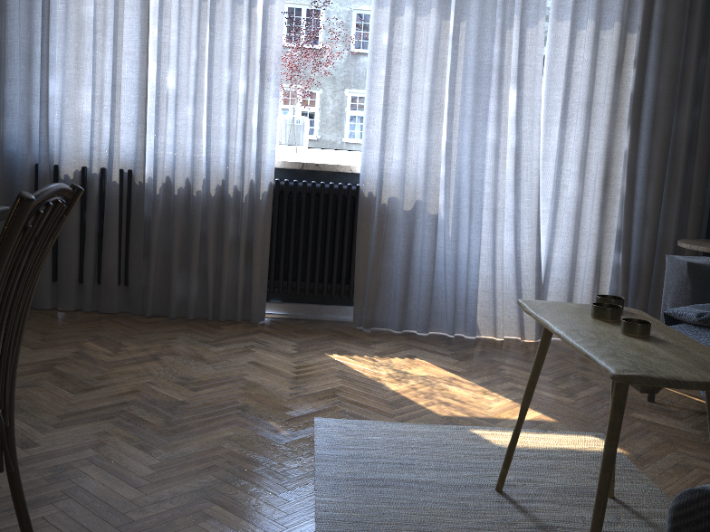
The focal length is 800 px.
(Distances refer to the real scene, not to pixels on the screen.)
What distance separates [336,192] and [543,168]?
3.49 feet

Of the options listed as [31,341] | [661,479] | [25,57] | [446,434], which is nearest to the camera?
[661,479]

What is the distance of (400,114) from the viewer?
4.04 meters

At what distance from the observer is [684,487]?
93.8 inches

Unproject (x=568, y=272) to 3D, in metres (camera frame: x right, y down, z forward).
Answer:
(1.11, 0.04, 4.20)

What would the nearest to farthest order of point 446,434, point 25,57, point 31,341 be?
point 446,434
point 31,341
point 25,57

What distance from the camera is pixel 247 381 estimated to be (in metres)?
3.11

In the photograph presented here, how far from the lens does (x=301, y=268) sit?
13.6 feet

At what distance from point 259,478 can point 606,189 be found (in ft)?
8.68

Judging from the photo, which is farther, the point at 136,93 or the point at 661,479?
the point at 136,93

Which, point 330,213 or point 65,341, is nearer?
point 65,341

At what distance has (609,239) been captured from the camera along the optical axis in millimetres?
4145

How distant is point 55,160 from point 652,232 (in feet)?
10.0

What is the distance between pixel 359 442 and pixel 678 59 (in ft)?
8.85

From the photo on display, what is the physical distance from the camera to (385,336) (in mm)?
4048

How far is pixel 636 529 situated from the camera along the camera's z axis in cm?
207

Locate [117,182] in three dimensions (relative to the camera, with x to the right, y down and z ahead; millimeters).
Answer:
(-1187, -418, 3986)

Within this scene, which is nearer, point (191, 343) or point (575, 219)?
point (191, 343)

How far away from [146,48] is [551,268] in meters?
2.31

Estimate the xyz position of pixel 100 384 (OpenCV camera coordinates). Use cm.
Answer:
(-94, 44, 295)

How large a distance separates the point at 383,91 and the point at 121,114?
4.31 feet

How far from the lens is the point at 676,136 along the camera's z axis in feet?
13.5

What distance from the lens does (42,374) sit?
3.01 m
